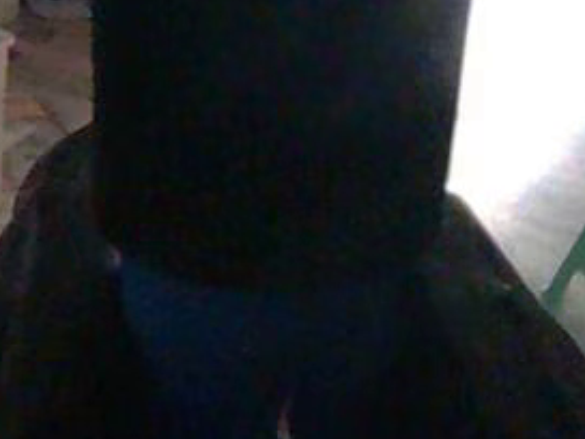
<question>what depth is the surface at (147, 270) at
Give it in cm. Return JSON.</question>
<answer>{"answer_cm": 6.2}</answer>
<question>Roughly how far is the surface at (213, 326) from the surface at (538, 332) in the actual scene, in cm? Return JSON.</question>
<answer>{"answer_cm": 2.5}</answer>
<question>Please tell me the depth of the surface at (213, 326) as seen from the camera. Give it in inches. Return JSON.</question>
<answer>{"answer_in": 2.5}</answer>
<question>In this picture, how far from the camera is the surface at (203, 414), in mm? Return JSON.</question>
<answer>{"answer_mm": 66}</answer>
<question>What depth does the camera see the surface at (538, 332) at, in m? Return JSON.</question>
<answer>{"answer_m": 0.070}</answer>
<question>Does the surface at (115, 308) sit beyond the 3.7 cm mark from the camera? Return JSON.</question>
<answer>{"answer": true}</answer>
